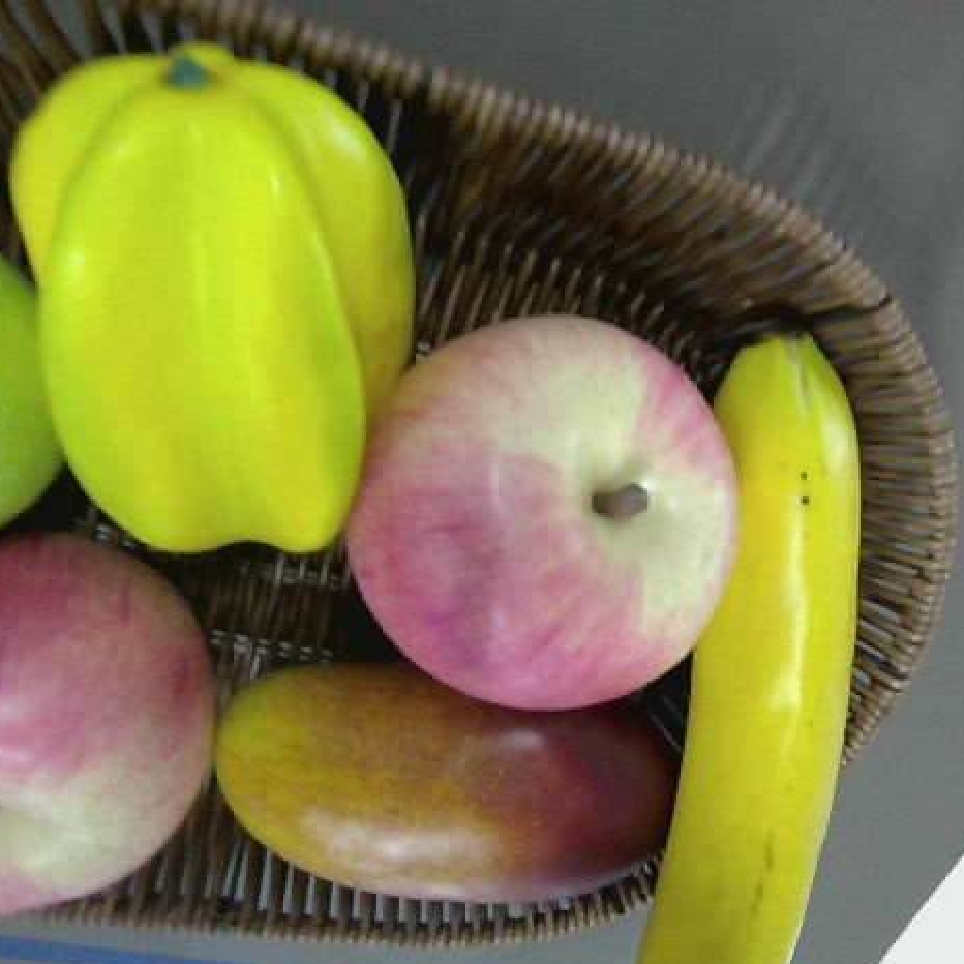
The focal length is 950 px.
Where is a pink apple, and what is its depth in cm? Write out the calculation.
Position in the image: (543, 526)
Edge pixels: (497, 701), (599, 323)
Apparent span = √((599 − 497)² + (701 − 323)²) = 392 px
Physical span ≈ 7.7 cm
Depth = focal length × physical span / apparent span = 950 × 7.7 / 392 = 18.7 cm
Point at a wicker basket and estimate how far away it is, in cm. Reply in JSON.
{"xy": [547, 207], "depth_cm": 20.6}
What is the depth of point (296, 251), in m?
0.147
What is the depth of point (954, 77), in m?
0.232
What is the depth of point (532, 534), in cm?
17.0
